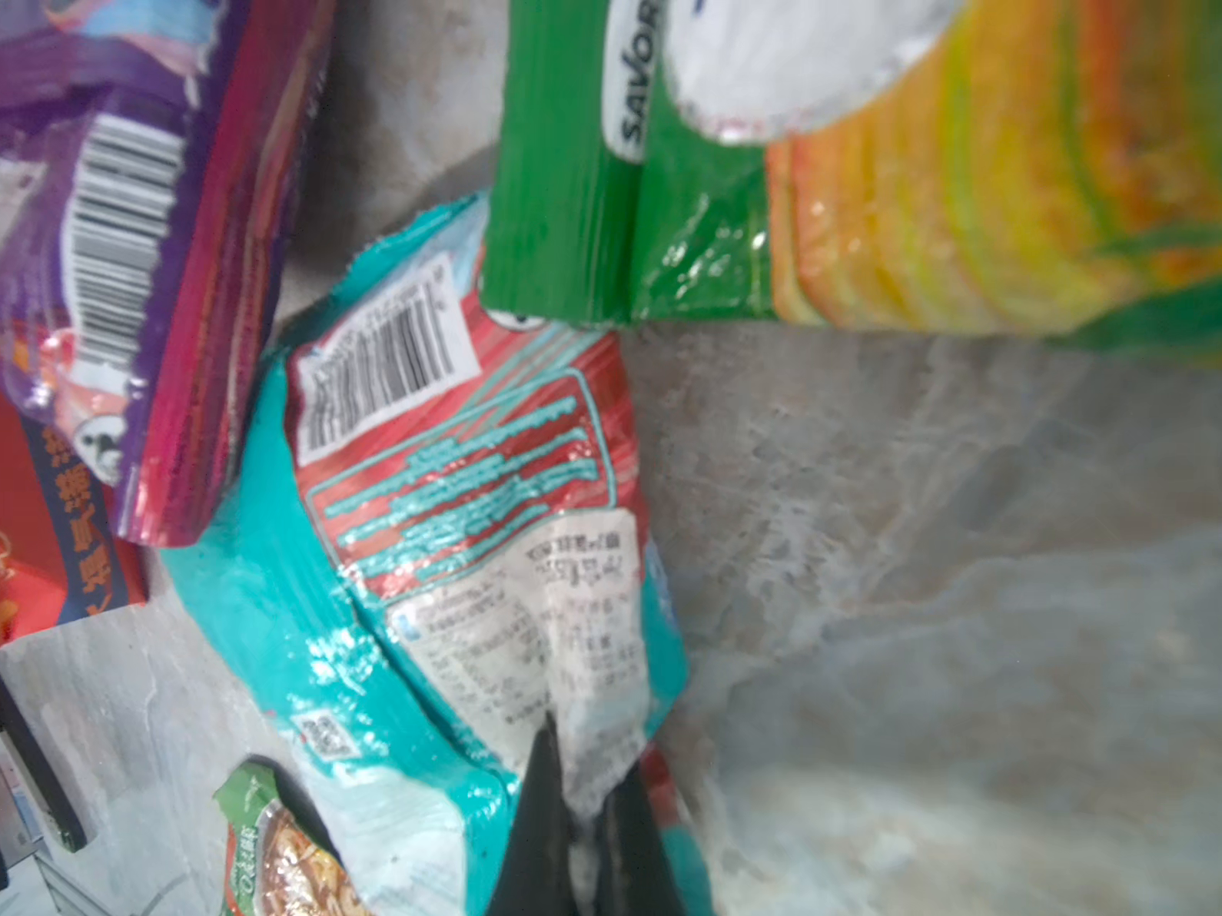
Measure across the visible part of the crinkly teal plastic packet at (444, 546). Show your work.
Real span: about 9.2 cm
Opposite edges: (305, 315), (600, 804)
Apparent span = sqrt((600 - 305)^2 + (804 - 315)^2) = 571 px
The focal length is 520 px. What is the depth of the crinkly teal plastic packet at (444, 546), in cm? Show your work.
Depth = focal length * real span / apparent span = 520 * 9.2 / 571 = 8.4 cm
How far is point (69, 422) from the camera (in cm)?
8.9
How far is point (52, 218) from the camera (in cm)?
8.1
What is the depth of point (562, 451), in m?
0.075
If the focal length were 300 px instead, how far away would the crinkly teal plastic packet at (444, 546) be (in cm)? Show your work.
Depth = focal length * real span / apparent span = 300 * 9.2 / 571 = 4.8 cm
